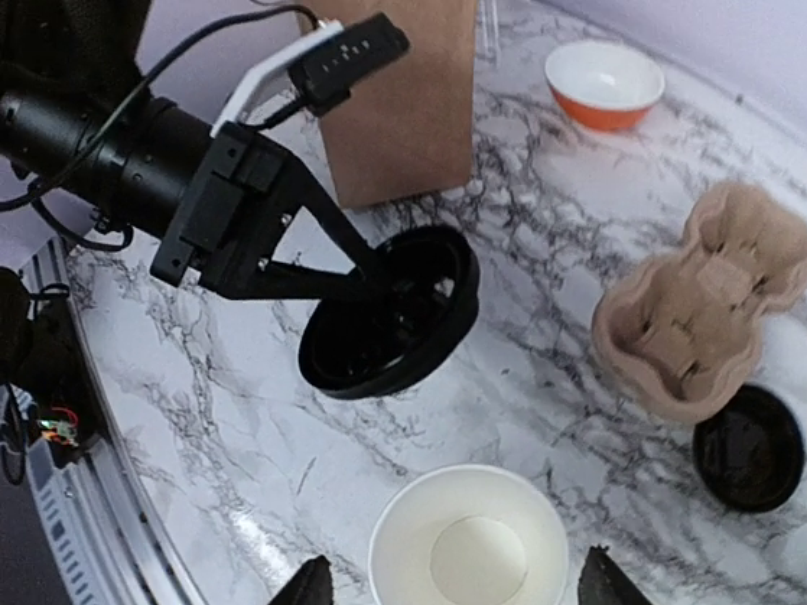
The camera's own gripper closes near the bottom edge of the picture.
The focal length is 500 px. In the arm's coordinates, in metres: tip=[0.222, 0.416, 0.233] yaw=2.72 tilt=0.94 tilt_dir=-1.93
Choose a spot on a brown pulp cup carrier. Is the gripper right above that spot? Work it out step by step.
Brown pulp cup carrier: at (674, 328)
Going straight down, the gripper lands at: (485, 577)
Error right in the image ≈ 0.144 m
Error up in the image ≈ 0.159 m
Image right, in the arm's axes = (cos(yaw), sin(yaw)) = (cos(2.72), sin(2.72)) = (-0.912, 0.409)
Image up, in the arm's axes = (-sin(yaw), cos(yaw)) = (-0.409, -0.912)
Move = error right · image right + error up · image up = 0.144 · (-0.912, 0.409) + 0.159 · (-0.409, -0.912) = (-0.196, -0.086) m
Goal = tip + move = (0.222, 0.416) + (-0.196, -0.086) = (0.026, 0.330) m
Distance to move = √((-0.196)² + (-0.086)²) = 0.214 m
Lined up (within 0.02 m)? 0.214 ≥ 0.02, so no
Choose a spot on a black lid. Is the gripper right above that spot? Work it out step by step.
Black lid: at (748, 451)
Going straight down, the gripper lands at: (485, 577)
Error right in the image ≈ 0.190 m
Error up in the image ≈ 0.067 m
Image right, in the arm's axes = (cos(yaw), sin(yaw)) = (cos(2.72), sin(2.72)) = (-0.912, 0.409)
Image up, in the arm's axes = (-sin(yaw), cos(yaw)) = (-0.409, -0.912)
Move = error right · image right + error up · image up = 0.190 · (-0.912, 0.409) + 0.067 · (-0.409, -0.912) = (-0.201, 0.017) m
Goal = tip + move = (0.222, 0.416) + (-0.201, 0.017) = (0.021, 0.433) m
Distance to move = √((-0.201)² + 0.017²) = 0.202 m
Lined up (within 0.02 m)? 0.202 ≥ 0.02, so no
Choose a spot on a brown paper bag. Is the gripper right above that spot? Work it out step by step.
Brown paper bag: at (399, 140)
Going straight down, the gripper lands at: (485, 577)
Error right in the image ≈ -0.052 m
Error up in the image ≈ 0.312 m
Image right, in the arm's axes = (cos(yaw), sin(yaw)) = (cos(2.72), sin(2.72)) = (-0.912, 0.409)
Image up, in the arm's axes = (-sin(yaw), cos(yaw)) = (-0.409, -0.912)
Move = error right · image right + error up · image up = -0.052 · (-0.912, 0.409) + 0.312 · (-0.409, -0.912) = (-0.080, -0.306) m
Goal = tip + move = (0.222, 0.416) + (-0.080, -0.306) = (0.142, 0.110) m
Distance to move = √((-0.080)² + (-0.306)²) = 0.316 m
Lined up (within 0.02 m)? 0.316 ≥ 0.02, so no
